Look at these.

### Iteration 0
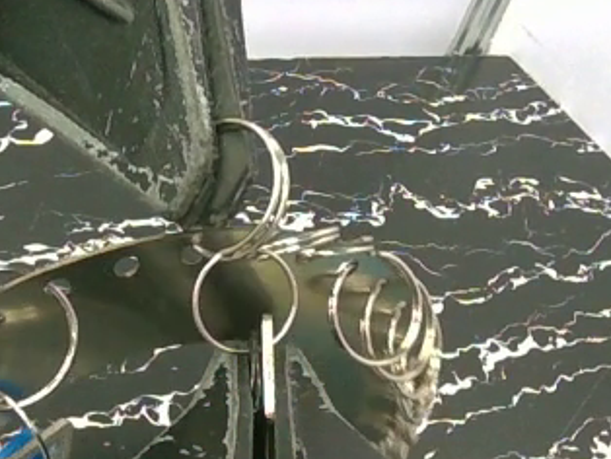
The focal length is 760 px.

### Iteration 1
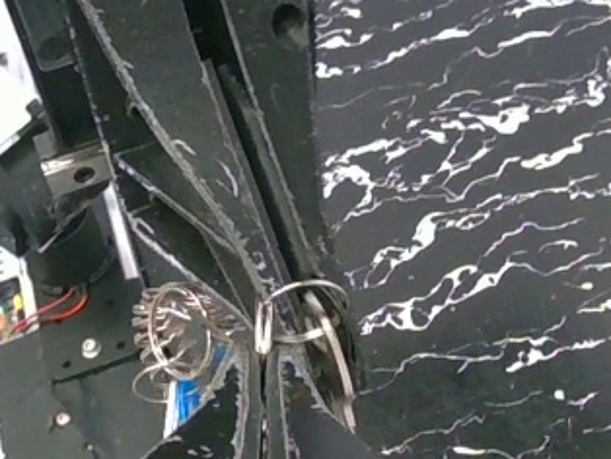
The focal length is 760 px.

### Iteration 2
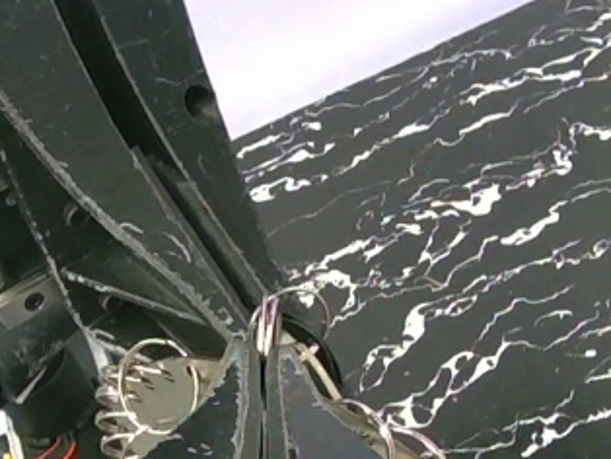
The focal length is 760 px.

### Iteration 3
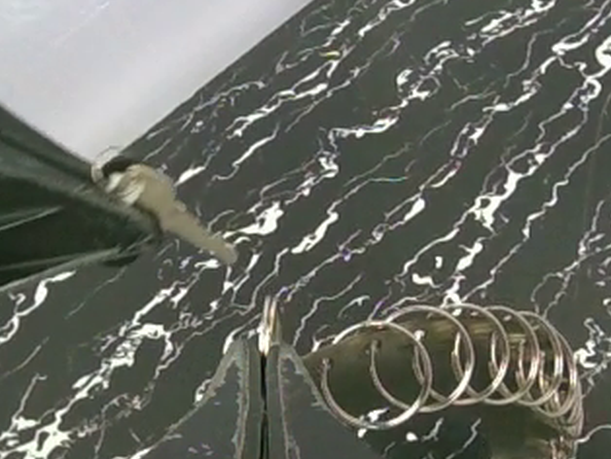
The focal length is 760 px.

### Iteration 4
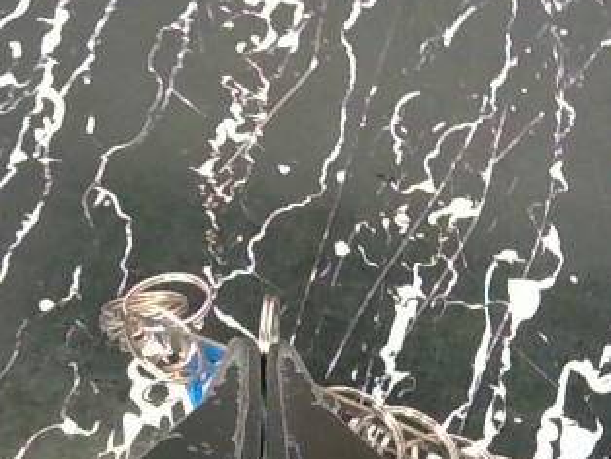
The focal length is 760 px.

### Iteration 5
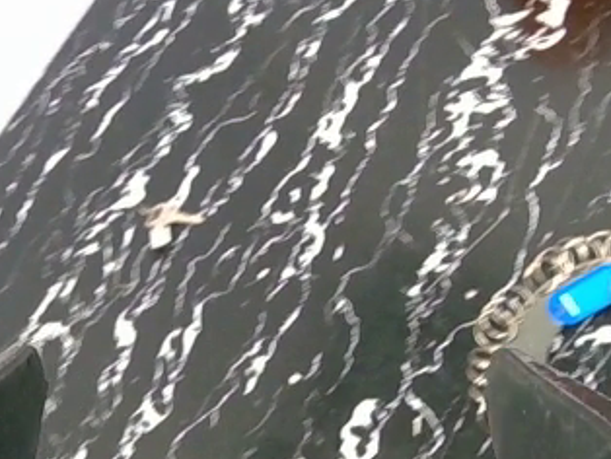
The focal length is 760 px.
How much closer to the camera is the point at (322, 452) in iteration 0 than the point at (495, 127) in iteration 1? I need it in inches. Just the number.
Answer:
22.0
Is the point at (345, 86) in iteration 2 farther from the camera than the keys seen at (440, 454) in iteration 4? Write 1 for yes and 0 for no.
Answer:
1
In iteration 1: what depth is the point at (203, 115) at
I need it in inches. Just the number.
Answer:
6.1
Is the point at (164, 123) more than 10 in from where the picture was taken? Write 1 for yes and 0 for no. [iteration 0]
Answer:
0
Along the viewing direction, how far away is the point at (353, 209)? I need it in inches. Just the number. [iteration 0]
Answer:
26.0
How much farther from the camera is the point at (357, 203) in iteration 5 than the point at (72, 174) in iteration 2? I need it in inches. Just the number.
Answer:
15.5
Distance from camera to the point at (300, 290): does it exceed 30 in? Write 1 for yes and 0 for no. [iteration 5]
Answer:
0
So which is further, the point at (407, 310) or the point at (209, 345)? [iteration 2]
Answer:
point at (407, 310)
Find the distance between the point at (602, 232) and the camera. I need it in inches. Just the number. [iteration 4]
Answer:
13.1
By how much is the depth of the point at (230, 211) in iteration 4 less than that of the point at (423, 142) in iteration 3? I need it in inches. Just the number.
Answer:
13.0
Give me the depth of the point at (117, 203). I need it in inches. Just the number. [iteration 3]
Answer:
10.5
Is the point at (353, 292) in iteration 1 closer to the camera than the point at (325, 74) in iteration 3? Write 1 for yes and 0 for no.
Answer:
1
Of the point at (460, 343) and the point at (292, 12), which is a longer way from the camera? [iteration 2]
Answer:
point at (292, 12)
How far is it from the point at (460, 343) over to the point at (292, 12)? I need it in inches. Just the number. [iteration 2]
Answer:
16.6
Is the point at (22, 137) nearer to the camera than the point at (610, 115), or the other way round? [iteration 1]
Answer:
point at (22, 137)
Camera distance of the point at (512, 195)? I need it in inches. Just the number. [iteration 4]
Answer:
13.5
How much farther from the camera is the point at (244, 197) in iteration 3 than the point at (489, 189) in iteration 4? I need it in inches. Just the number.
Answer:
13.9
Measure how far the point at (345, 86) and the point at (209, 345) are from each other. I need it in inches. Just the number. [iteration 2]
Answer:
26.2
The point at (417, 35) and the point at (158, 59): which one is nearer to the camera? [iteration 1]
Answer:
point at (158, 59)
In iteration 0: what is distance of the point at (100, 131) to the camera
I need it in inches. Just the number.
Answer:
5.1
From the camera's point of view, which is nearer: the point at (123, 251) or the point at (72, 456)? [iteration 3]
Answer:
point at (123, 251)
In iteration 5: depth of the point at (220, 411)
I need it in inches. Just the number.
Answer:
20.0
